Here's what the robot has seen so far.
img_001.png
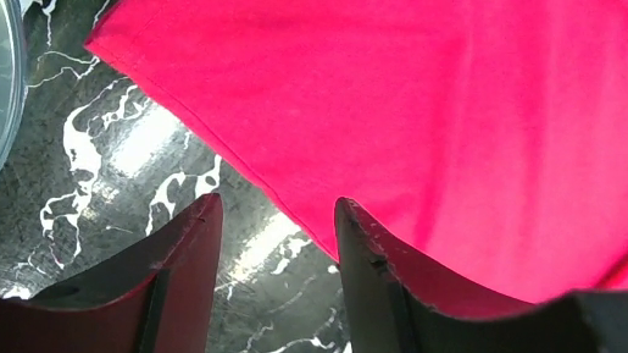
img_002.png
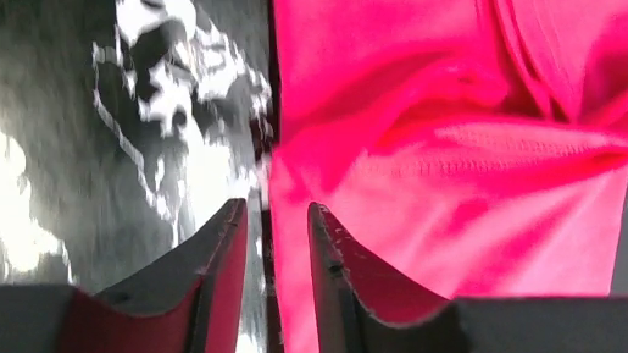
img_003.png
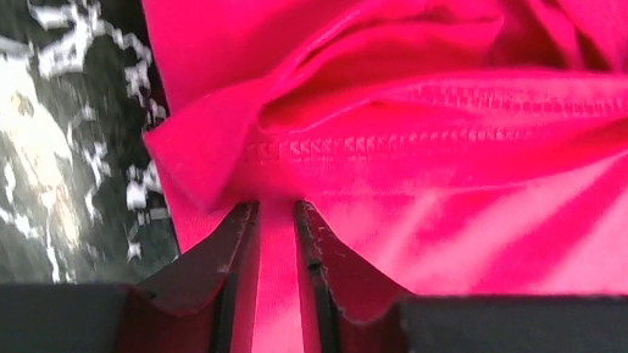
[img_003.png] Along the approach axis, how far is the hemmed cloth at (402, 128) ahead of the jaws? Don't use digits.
eleven millimetres
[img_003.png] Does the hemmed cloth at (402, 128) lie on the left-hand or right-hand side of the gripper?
right
